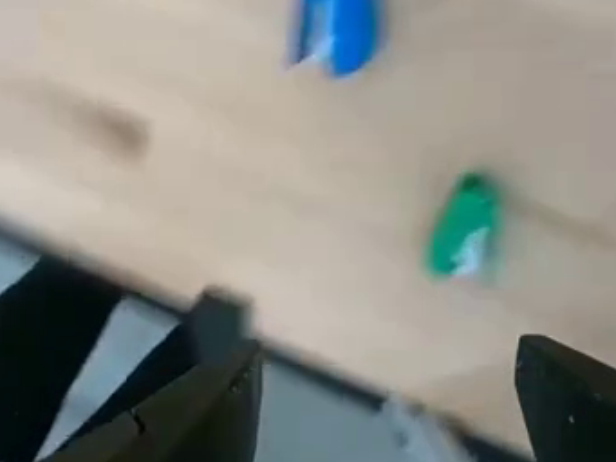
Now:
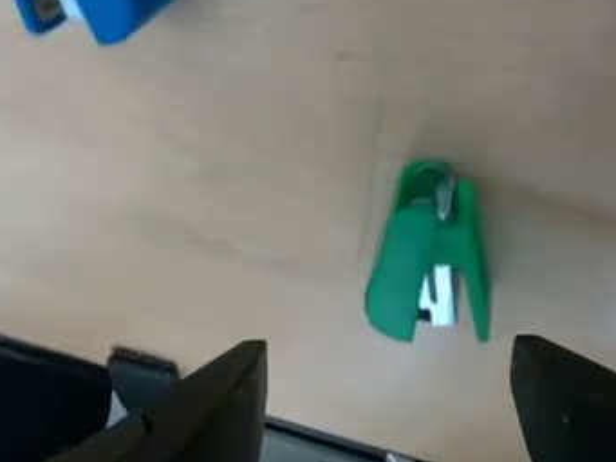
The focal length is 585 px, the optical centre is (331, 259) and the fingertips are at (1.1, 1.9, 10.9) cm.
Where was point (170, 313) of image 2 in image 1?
[266, 257]
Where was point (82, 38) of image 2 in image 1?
[313, 71]
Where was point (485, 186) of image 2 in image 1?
[507, 195]
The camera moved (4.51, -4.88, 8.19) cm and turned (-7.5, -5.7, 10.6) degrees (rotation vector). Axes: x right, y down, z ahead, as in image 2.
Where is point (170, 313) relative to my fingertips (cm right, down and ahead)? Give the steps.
In image 1: (266, 257)
Lens distortion: small
Without the rotation = (266, 257) rotated by (7.5, 5.7, -10.6) degrees = (318, 187)
Shift in x = 318 - 170 = 148 px
Pixels from centre = 318 - 331 = -13 px
Depth = (focal length * move right - pixels from centre * move ahead) / shift = (585 * 4.51 - (-13) * 8.19) / 148 = (2638.35 - (-106.47)) / 148 = 2744.82 / 148 = 18.5 cm
Right of the camera = (x - centre x) * depth / focal length = (170 - 331) * 18.5 / 585 = -5.1 cm
Down from the camera = (y - centre y) * depth / focal length = (313 - 259) * 18.5 / 585 = 1.7 cm
Offset = (right, down, depth) - fingertips = (-5.1, 1.7, 18.5) - (1.1, 1.9, 10.9) = (-6.2, -0.2, 7.6) cm
Would the fingertips close on that exact spot? no
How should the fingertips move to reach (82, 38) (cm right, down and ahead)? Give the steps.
In image 1: (313, 71)
Lens distortion: small
Without the rotation = (313, 71) rotated by (7.5, 5.7, -10.6) degrees = (328, -16)
Shift in x = 328 - 82 = 246 px
Pixels from centre = 328 - 331 = -3 px
Depth = (focal length * move right - pixels from centre * move ahead) / shift = (585 * 4.51 - (-3) * 8.19) / 246 = (2638.35 - (-24.57)) / 246 = 2662.92 / 246 = 10.8 cm
Right of the camera = (x - centre x) * depth / focal length = (82 - 331) * 10.8 / 585 = -4.6 cm
Down from the camera = (y - centre y) * depth / focal length = (38 - 259) * 10.8 / 585 = -4.1 cm
Offset = (right, down, depth) - fingertips = (-4.6, -4.1, 10.8) - (1.1, 1.9, 10.9) = (-5.7, -6.0, -0.1) cm
Would the fingertips close on that exact spot? no
